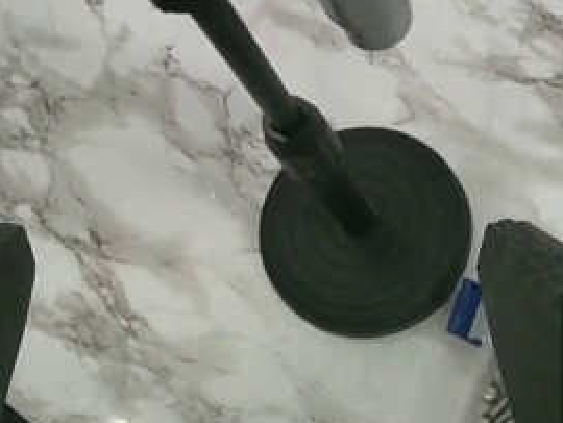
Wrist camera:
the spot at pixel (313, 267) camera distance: 17 inches.
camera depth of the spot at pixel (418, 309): 16 inches.
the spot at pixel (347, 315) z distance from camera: 16 inches.
